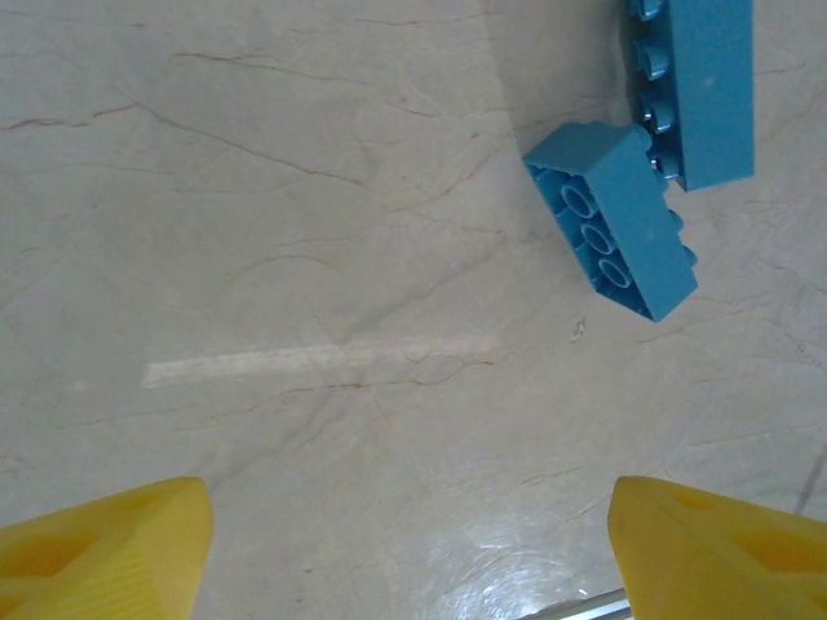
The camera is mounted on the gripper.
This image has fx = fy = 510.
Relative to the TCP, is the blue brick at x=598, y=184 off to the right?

Yes

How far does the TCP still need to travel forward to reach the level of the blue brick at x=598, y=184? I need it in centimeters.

About 7.2 centimeters, forward only.

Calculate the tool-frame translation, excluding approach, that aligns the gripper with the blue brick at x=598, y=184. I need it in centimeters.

Go 5.2 centimeters right and 4.3 centimeters up.

